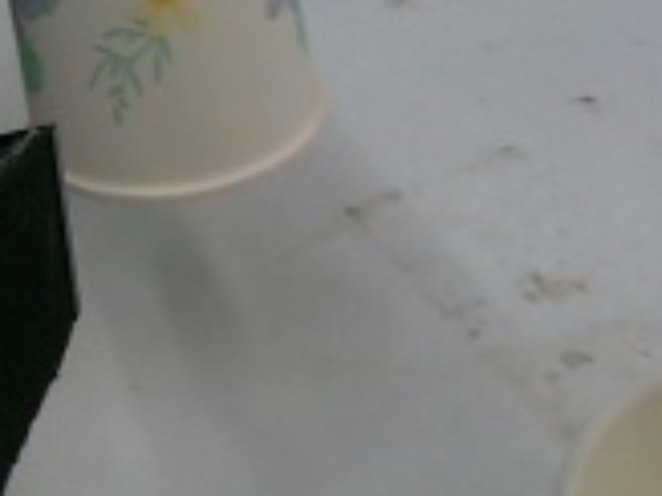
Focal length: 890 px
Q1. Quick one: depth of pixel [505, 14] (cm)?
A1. Around 43.0 centimetres.

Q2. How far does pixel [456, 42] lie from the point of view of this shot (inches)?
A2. Around 16.2 inches.

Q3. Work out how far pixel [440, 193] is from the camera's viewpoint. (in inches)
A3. Around 12.8 inches.

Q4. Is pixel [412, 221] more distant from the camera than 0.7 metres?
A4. No.

